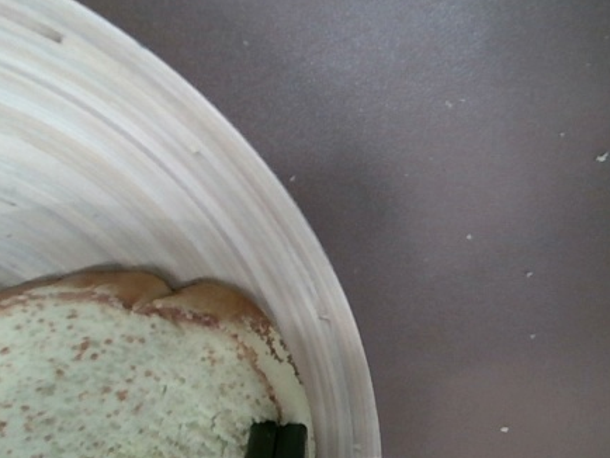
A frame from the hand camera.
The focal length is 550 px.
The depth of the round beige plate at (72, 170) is 16 cm.
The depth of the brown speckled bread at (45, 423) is 16 cm.
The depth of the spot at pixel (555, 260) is 20 cm.
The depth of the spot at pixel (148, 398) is 16 cm.
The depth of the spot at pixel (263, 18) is 18 cm.
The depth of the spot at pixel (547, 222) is 20 cm.
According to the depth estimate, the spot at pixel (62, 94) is 15 cm from the camera.
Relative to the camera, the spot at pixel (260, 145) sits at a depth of 19 cm.
